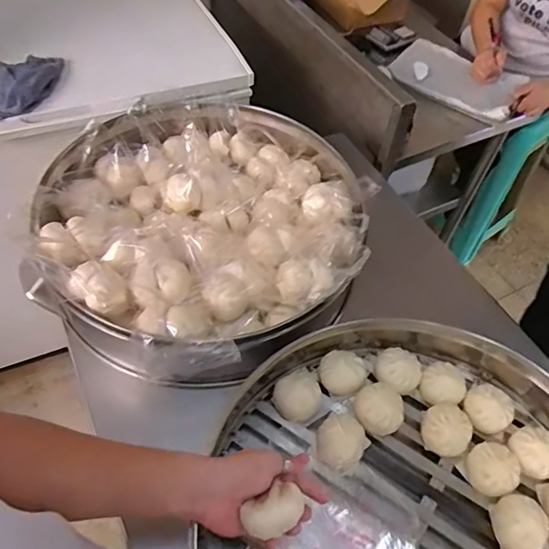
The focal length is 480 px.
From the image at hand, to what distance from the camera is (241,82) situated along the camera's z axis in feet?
3.559

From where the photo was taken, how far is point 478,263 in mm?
2132

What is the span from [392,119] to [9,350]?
1.211 m

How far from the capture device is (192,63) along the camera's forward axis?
4.284 feet

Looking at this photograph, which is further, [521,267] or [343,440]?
[521,267]

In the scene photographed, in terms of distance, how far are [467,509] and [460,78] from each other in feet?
3.689

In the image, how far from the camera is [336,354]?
732 millimetres

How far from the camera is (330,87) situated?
4.066ft

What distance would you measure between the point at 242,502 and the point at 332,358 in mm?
271

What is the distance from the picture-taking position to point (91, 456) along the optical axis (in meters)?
0.474

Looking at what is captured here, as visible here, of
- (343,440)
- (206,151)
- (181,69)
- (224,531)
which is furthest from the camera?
(181,69)

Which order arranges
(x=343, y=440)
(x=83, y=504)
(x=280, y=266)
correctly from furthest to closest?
(x=280, y=266) > (x=343, y=440) > (x=83, y=504)

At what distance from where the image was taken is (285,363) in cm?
74.8

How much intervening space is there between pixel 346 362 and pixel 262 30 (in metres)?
1.216

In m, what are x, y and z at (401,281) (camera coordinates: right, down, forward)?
(0.280, 0.015, 1.067)

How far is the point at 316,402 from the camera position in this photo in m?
0.692

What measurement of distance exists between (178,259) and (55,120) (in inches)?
17.22

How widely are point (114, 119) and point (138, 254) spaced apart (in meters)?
0.353

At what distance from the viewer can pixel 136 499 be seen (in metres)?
0.480

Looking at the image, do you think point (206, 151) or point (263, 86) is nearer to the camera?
point (206, 151)

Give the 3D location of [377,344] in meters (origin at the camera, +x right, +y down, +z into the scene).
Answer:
(0.169, 0.114, 0.787)

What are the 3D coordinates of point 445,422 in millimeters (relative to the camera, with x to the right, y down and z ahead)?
(238, 206, 673)

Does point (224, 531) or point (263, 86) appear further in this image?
point (263, 86)
